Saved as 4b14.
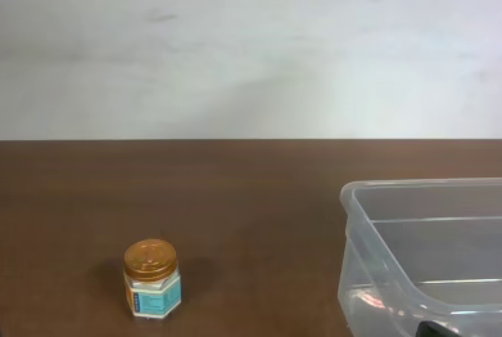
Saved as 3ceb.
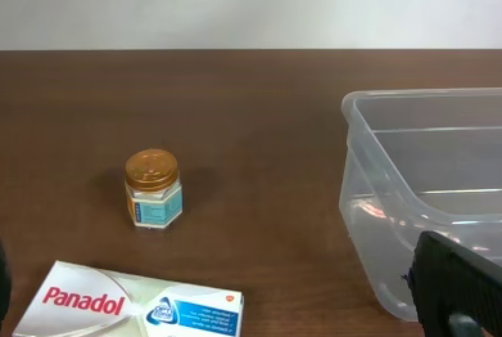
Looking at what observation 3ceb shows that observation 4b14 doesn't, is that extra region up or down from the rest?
down
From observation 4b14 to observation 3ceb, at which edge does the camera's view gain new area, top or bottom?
bottom
